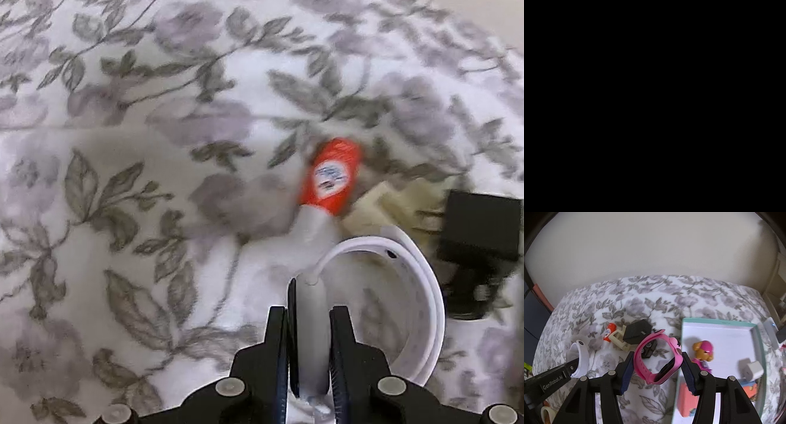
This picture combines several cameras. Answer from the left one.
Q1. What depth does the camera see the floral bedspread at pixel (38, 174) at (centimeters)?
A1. 22.1 cm

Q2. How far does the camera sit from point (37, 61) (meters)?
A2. 0.264 m

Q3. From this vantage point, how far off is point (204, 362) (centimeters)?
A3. 18.8 cm

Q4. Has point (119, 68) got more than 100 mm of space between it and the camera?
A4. yes

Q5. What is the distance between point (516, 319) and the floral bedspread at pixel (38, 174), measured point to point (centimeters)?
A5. 35.2 cm

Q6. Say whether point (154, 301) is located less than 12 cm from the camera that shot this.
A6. no

